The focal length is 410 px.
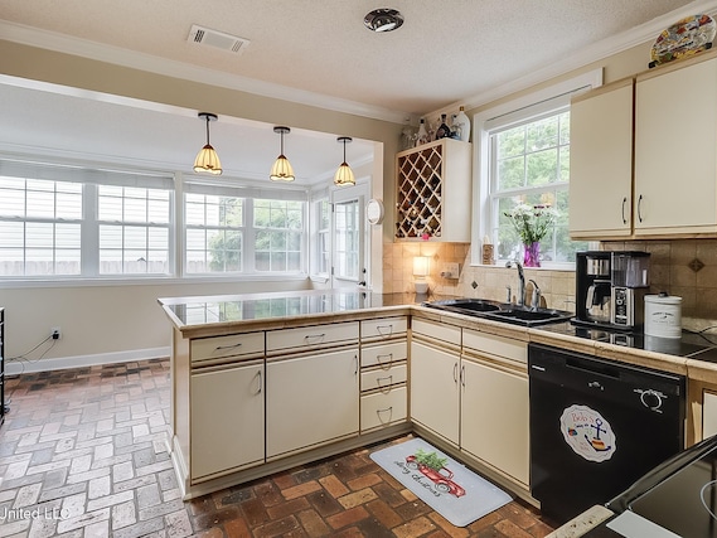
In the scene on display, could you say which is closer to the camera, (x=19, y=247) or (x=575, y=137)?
(x=575, y=137)

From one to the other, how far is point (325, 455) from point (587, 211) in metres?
2.10

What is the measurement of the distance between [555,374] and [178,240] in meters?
4.65

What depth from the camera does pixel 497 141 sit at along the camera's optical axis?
120 inches

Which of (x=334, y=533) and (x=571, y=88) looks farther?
(x=571, y=88)

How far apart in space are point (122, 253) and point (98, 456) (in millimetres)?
2874

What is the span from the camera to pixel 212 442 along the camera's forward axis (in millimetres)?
2181

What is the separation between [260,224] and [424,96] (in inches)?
135

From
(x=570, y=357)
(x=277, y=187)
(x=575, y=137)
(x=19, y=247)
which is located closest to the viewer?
(x=570, y=357)

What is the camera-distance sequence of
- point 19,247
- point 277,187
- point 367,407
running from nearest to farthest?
1. point 367,407
2. point 19,247
3. point 277,187

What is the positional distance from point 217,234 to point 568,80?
443cm

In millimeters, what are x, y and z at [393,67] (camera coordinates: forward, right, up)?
(2579, 224, 1270)

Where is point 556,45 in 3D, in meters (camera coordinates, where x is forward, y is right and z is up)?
(2.32, 1.13, 1.27)

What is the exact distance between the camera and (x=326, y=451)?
8.55 feet

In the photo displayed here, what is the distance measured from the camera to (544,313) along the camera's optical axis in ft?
8.27

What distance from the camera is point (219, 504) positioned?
6.95 ft

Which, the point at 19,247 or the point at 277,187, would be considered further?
the point at 277,187

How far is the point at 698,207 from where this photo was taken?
1.72m

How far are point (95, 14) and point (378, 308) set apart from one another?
7.19 feet

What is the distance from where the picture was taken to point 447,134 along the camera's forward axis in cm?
310

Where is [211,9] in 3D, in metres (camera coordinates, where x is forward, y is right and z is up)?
(1.98, -0.71, 1.25)

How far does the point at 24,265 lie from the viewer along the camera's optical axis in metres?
4.43

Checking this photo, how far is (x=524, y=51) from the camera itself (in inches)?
93.4
